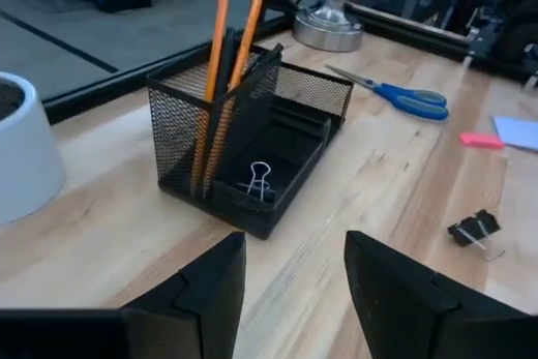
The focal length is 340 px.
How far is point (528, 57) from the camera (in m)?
0.576
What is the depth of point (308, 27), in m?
0.568
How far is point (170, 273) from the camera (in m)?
0.228
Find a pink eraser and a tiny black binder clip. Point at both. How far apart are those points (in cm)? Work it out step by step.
Pink eraser: pixel (475, 140), depth ≈ 40.1 cm
Tiny black binder clip: pixel (473, 231), depth ≈ 27.0 cm
Gap in the image plane ≈ 12.6 cm
Depth gap = 40.1 - 27.0 = 13.1 cm
Distance = √(gap in the image plane² + depth gap²) = √(12.6² + 13.1²) = 18.2 cm
